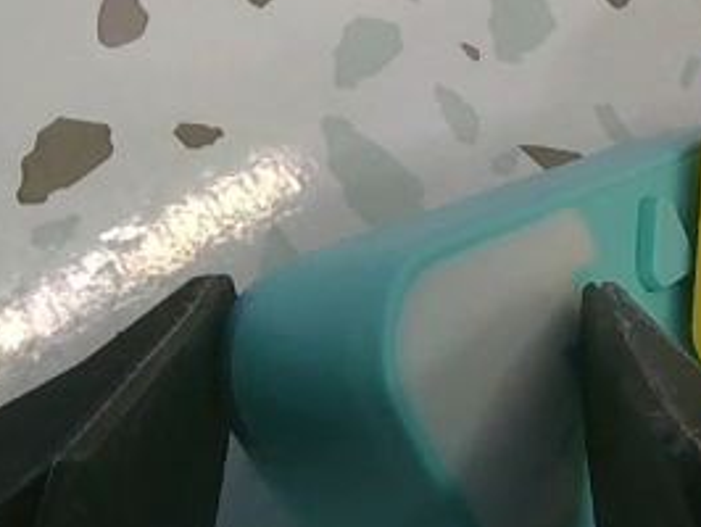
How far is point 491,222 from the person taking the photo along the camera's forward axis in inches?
5.41

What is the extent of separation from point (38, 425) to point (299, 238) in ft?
0.319

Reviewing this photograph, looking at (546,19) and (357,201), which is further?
(546,19)

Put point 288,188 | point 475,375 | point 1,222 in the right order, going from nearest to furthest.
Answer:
point 475,375
point 1,222
point 288,188

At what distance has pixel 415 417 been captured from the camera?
0.118 meters

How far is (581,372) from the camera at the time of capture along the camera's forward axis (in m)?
0.142

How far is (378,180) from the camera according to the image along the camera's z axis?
7.93 inches

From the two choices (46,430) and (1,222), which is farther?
(1,222)

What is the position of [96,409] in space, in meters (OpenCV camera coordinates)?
(-0.023, 0.013, 0.100)

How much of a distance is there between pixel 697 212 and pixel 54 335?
0.112 metres

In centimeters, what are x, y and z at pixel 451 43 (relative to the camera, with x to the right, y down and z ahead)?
(2.2, -4.7, 21.7)

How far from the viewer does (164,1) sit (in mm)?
190

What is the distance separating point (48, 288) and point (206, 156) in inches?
1.41

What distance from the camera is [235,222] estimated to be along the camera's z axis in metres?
0.186

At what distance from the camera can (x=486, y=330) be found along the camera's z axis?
131 mm

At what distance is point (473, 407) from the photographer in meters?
0.126

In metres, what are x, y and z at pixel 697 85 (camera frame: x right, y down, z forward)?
(0.087, -0.045, 0.249)

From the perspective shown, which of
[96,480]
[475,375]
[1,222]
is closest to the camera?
[96,480]

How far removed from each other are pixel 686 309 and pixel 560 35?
0.276 ft

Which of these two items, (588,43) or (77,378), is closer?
(77,378)

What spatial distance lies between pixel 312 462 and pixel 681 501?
0.177ft

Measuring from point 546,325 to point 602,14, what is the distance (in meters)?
0.124

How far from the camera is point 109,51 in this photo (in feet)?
0.601
